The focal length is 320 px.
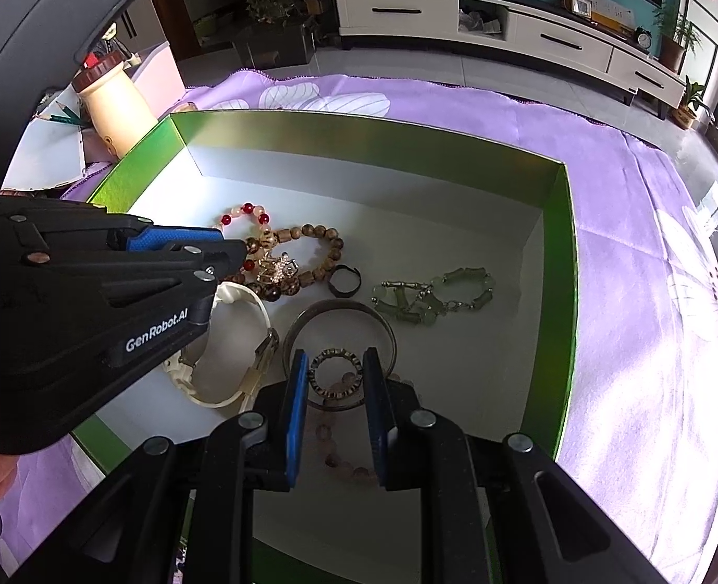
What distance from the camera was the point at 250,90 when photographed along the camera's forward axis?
1.103 ft

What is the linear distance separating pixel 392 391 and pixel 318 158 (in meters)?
0.15

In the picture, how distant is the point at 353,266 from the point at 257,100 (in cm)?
27.3

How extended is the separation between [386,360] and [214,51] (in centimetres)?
258.7

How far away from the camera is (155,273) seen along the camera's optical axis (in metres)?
0.07

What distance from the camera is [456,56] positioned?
126.3 cm

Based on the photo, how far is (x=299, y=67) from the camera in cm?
130.0

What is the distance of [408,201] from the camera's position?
19.9 cm

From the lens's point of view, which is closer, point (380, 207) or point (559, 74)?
point (380, 207)

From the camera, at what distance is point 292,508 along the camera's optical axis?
131 millimetres

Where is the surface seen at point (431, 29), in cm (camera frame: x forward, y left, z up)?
(115.2, -38.5, 127.2)

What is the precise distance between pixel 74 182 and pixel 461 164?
46.9cm

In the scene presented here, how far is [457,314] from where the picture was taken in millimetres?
175

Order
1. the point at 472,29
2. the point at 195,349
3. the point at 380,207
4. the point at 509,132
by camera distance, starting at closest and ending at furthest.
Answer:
the point at 195,349 < the point at 380,207 < the point at 509,132 < the point at 472,29

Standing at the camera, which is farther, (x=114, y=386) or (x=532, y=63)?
(x=532, y=63)

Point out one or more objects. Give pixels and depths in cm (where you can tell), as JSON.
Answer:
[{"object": "small beaded ring", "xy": [335, 374]}, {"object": "metal bangle", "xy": [343, 311]}, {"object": "green box", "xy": [559, 272], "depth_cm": 11.8}, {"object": "purple flowered cloth", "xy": [630, 230]}]

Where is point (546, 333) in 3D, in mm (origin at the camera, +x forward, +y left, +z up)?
(117, -79, -18)

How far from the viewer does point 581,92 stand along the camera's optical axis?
3.670 ft
